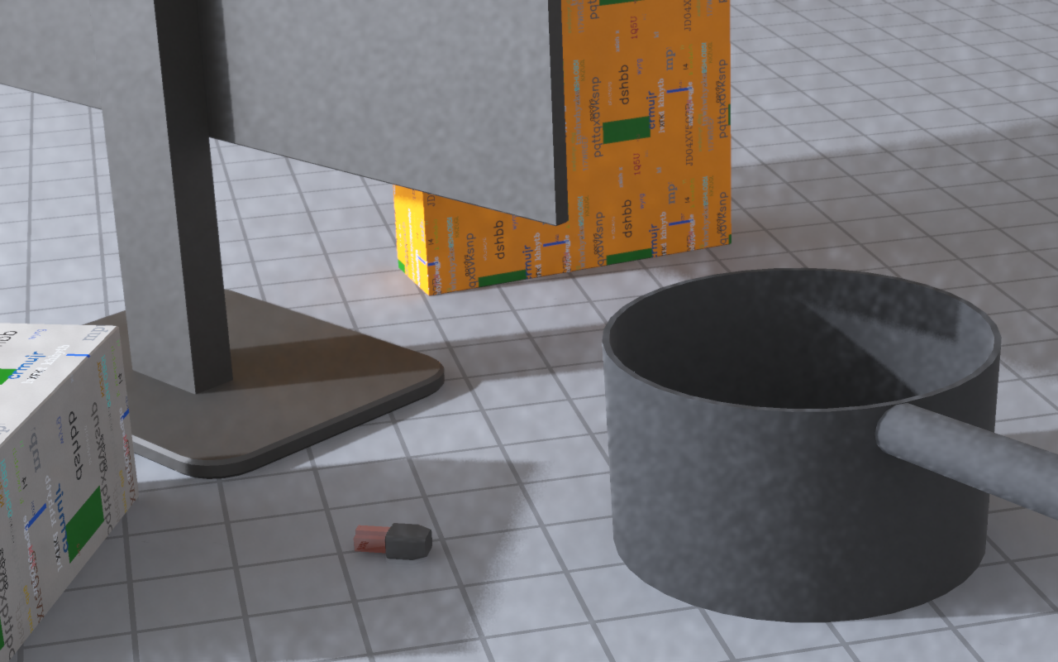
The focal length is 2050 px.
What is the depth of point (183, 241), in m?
1.04
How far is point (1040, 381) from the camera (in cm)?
106.5
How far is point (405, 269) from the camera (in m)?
1.26
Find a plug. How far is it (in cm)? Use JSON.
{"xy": [394, 540], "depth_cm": 90.1}
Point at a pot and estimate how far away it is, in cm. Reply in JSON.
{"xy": [808, 473], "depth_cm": 81.3}
